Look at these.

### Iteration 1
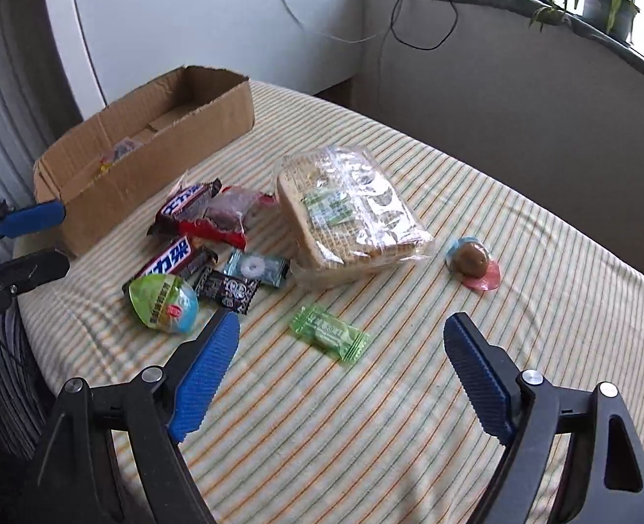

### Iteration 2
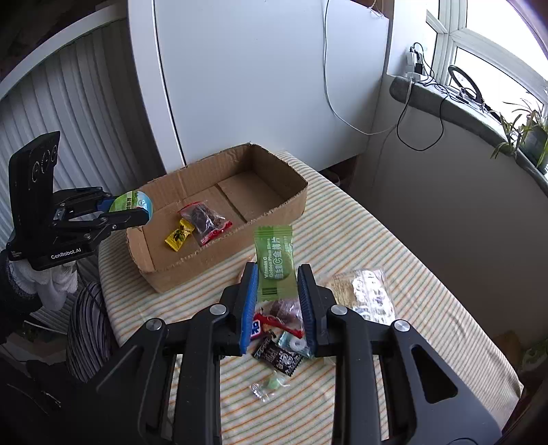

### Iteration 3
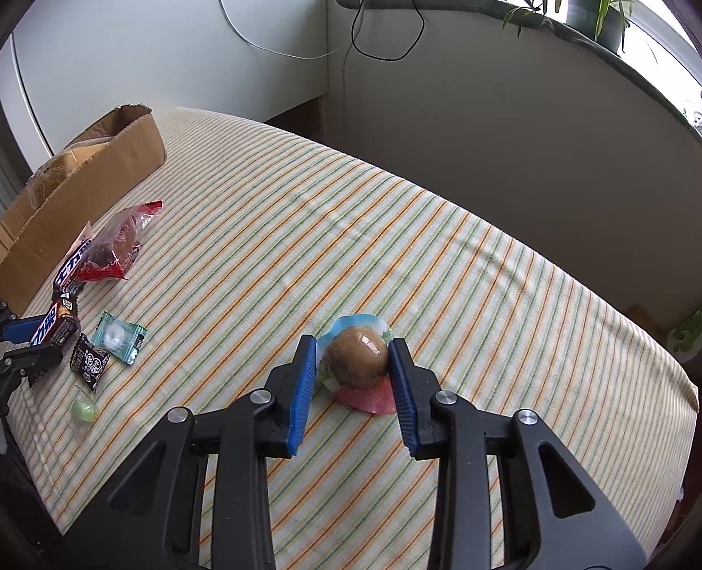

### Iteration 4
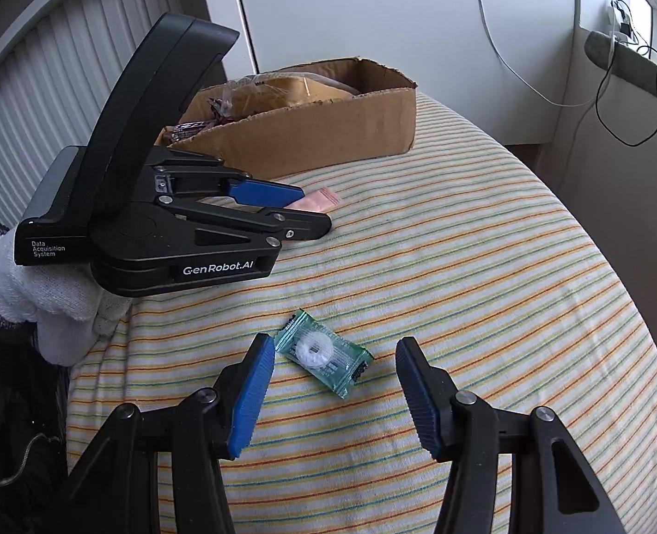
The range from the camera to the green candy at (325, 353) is 13.0 cm.
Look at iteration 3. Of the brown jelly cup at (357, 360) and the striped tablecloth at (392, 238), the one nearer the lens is the brown jelly cup.
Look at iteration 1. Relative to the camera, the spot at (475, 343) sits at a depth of 8.4 cm.
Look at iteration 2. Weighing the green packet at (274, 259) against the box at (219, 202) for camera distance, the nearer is the green packet.
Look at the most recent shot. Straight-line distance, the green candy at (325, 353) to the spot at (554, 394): 12.1 cm.
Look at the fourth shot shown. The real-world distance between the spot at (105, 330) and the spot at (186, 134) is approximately 21.8 cm.
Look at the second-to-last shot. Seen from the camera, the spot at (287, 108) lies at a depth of 54.0 cm.
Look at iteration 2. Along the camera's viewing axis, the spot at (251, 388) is 17.3 cm out.
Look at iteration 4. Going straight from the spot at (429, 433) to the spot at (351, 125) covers 20.4 cm.
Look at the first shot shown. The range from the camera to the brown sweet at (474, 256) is 20.2 cm.
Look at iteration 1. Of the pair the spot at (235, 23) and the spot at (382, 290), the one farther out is the spot at (235, 23).
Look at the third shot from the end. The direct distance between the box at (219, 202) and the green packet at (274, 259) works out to 25.1 cm.
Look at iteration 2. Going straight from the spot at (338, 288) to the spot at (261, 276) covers 13.3 cm.
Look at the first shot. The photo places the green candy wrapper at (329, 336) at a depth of 18.7 cm.
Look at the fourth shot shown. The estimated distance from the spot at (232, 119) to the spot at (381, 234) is 16.5 cm.
